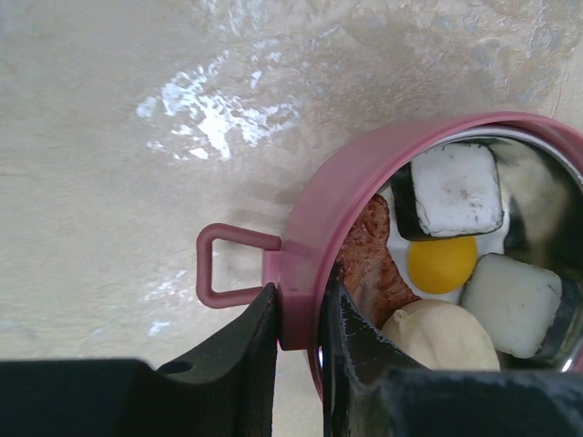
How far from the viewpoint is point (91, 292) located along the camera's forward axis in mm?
218

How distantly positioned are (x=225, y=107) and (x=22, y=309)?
15.2 centimetres

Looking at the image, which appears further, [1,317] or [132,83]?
[1,317]

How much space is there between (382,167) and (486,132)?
0.053 m

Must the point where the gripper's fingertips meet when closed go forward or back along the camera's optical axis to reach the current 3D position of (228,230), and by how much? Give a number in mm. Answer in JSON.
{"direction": "forward", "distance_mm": 36}

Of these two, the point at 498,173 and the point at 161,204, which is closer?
the point at 498,173

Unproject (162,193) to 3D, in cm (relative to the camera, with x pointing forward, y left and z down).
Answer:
(20.7, 6.5, -1.3)

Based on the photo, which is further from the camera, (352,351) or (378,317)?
(378,317)

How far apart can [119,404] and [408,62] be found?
0.656ft

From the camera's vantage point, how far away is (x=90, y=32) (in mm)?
192

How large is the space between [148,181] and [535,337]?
0.200 meters

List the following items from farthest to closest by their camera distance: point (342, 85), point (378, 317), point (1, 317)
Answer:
point (1, 317) > point (342, 85) > point (378, 317)

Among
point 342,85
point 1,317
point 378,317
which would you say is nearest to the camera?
point 378,317

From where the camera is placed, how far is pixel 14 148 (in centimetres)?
20.3

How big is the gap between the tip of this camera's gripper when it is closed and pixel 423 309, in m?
0.052

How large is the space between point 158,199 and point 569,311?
0.672 ft

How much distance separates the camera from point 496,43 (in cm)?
19.1

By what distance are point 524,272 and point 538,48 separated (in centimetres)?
11.8

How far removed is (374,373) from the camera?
2.61 inches

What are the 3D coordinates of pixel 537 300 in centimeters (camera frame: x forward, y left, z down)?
(16.4, -11.0, 3.7)

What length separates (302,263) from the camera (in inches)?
5.59

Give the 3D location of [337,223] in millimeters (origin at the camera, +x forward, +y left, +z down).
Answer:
(121, -14, 2)

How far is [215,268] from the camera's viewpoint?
0.215 metres

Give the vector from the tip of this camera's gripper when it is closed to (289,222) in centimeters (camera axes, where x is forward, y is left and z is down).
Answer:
(4.6, 0.7, -2.4)

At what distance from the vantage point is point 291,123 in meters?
0.199

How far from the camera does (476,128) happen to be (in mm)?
139

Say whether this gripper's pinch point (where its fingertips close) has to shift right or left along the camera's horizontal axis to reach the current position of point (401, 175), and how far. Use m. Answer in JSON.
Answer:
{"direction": "right", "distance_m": 0.040}
